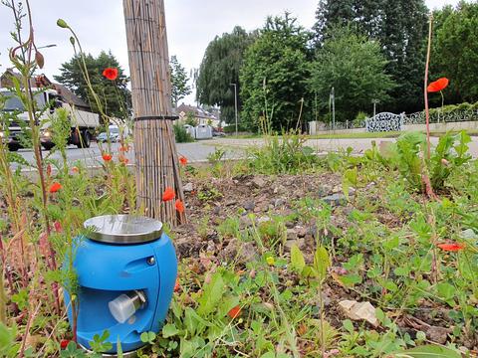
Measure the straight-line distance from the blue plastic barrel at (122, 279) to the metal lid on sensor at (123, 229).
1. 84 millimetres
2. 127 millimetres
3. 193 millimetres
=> 1
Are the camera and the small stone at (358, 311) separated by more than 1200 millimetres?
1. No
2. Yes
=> 1
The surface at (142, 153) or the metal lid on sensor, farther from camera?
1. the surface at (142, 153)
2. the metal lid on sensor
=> 1
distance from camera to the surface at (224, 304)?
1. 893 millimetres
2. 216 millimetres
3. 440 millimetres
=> 1
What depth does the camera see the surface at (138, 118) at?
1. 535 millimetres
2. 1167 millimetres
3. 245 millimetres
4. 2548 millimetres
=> 2
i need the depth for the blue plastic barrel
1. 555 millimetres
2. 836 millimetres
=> 2
